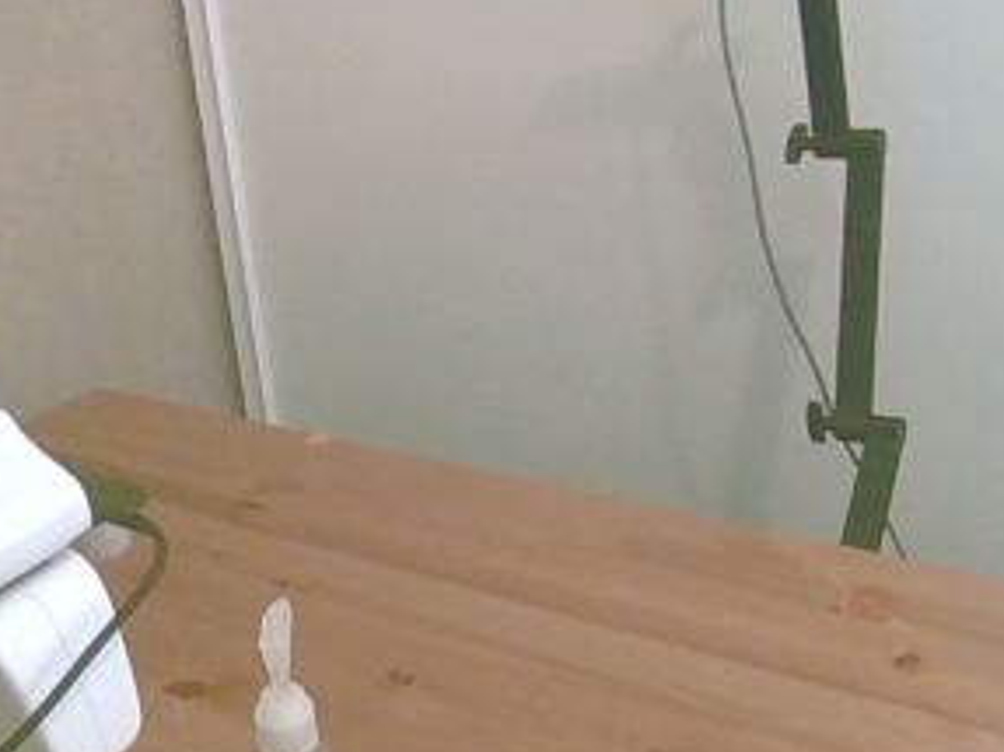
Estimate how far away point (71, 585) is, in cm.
48.8
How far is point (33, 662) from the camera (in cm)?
47.3
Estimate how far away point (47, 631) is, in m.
0.48
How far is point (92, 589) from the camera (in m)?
0.49
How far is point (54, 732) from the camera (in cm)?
47.7
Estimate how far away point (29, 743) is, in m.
0.49
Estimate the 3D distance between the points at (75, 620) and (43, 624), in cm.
1.2
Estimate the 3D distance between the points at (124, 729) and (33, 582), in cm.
6.4
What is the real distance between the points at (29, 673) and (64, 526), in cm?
5.0
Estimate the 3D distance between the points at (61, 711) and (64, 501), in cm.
7.1
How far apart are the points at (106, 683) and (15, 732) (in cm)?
4.1
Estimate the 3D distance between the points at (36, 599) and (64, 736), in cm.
4.8
